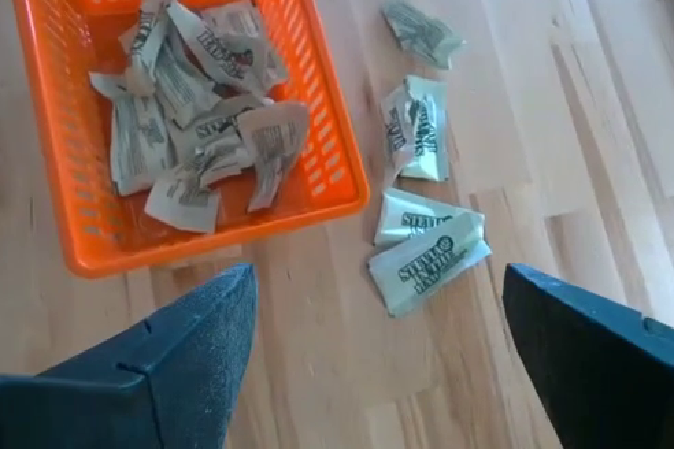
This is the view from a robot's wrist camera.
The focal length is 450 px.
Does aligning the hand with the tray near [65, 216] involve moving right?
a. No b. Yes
a
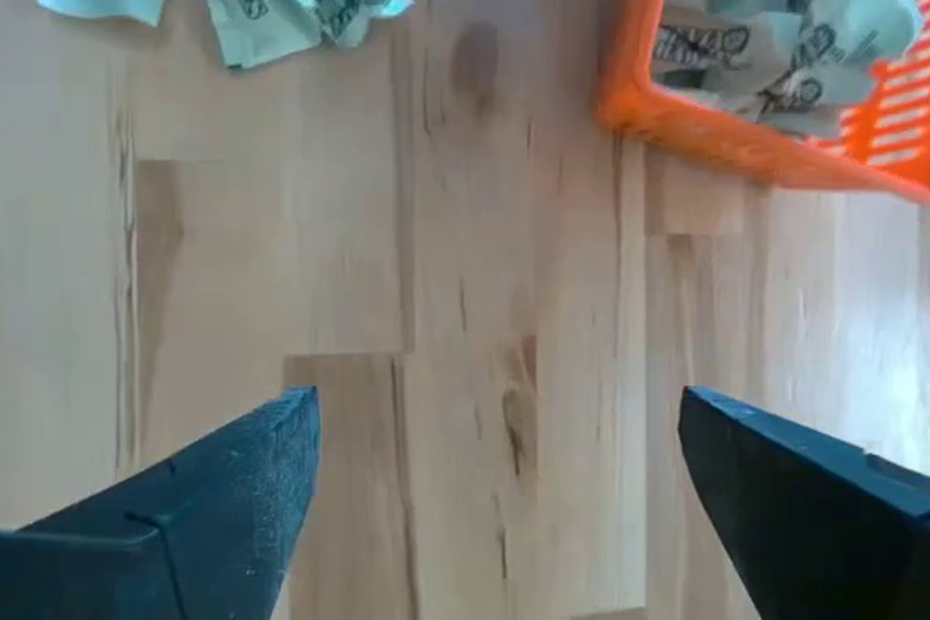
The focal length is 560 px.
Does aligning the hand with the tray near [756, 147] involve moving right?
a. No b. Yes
b
